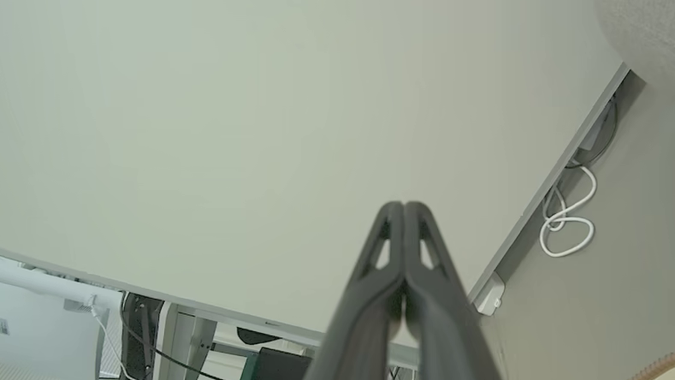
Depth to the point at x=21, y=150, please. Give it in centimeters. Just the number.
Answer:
85.8
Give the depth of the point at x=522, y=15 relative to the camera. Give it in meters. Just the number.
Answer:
0.636
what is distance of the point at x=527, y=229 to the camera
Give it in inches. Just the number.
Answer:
36.9
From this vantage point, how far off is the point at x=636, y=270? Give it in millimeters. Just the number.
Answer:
588
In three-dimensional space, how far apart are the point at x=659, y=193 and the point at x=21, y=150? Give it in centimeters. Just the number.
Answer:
112.1
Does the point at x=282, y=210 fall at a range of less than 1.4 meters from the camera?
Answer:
yes
